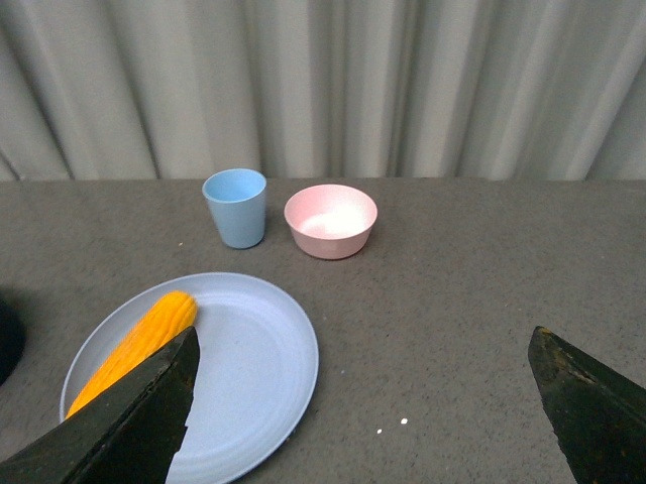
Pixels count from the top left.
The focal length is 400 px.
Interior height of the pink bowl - 4 centimeters
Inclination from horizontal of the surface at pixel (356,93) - 90 deg
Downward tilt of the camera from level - 39 deg
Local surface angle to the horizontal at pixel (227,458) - 25 deg
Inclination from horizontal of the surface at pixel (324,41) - 90 deg
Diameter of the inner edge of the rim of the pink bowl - 11 centimeters
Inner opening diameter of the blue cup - 7 centimeters
